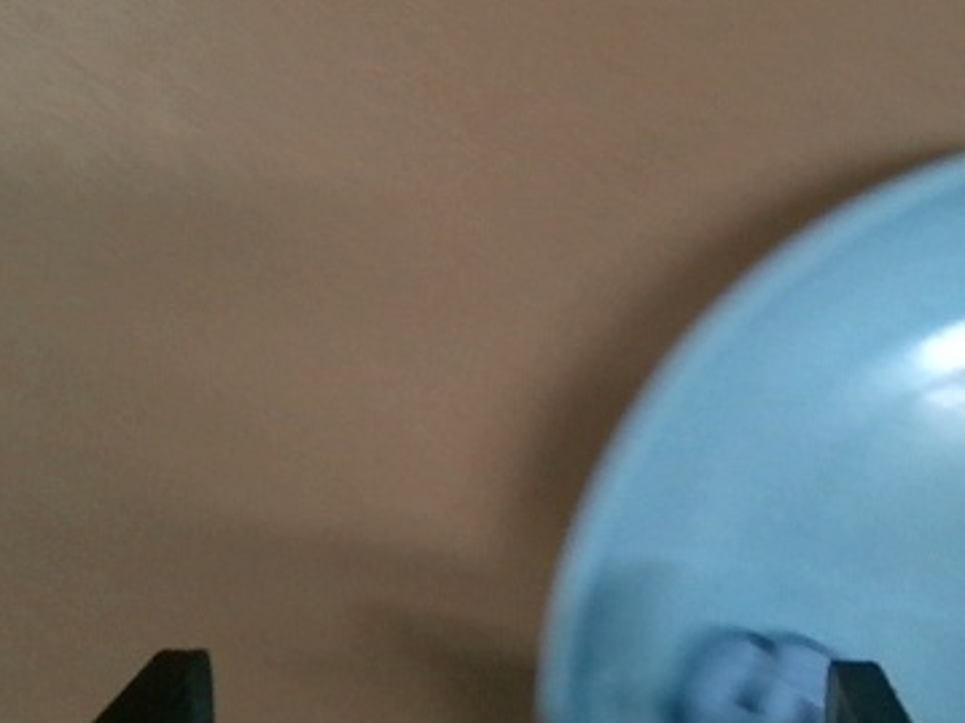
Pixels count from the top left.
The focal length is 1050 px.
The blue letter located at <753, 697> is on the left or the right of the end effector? right
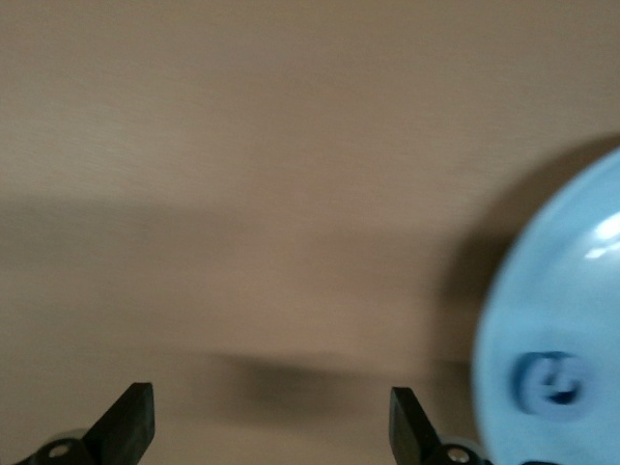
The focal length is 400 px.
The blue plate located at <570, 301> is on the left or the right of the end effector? right
